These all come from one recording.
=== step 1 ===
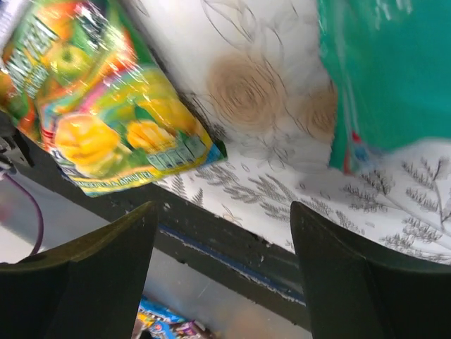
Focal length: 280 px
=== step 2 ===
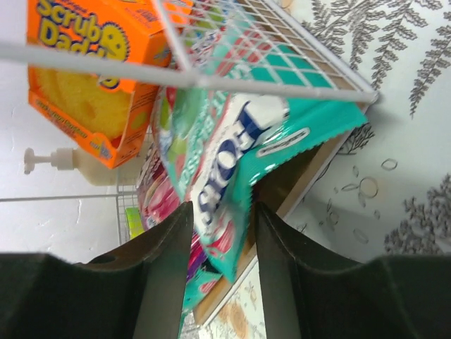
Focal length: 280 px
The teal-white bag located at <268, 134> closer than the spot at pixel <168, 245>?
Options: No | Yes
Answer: No
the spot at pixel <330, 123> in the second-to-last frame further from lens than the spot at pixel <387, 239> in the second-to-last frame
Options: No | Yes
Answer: No
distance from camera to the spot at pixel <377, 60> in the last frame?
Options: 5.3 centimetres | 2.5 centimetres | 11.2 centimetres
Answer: 11.2 centimetres
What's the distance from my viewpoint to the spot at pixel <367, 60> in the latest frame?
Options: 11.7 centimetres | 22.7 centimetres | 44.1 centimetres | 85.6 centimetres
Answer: 11.7 centimetres
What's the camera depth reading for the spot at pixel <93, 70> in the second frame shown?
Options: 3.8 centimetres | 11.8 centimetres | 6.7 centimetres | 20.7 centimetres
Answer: 6.7 centimetres
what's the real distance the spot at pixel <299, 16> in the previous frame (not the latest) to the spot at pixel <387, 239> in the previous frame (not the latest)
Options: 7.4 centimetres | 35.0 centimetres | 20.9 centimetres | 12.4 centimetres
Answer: 12.4 centimetres
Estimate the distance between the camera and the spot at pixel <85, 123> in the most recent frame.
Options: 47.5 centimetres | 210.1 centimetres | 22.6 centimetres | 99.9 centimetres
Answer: 22.6 centimetres
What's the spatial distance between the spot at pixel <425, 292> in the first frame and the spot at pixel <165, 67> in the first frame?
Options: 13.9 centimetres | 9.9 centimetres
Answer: 13.9 centimetres
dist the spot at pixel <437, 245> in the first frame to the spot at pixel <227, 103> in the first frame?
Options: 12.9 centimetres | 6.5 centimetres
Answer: 12.9 centimetres
